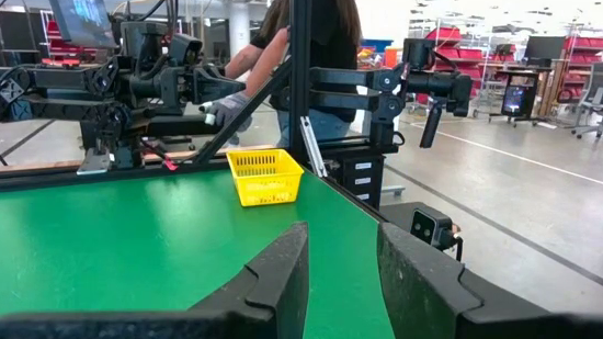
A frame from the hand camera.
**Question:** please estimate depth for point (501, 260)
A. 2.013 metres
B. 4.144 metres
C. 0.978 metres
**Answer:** A.

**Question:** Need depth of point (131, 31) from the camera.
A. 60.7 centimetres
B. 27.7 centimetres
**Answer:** A.

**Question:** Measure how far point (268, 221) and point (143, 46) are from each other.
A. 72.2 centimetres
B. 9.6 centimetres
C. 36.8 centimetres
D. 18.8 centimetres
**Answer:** C.

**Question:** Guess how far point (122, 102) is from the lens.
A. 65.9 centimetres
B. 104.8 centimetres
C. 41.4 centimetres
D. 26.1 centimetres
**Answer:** A.

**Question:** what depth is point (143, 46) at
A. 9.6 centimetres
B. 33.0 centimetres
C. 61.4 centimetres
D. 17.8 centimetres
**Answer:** C.

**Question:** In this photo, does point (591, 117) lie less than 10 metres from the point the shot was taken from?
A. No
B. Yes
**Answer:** B.

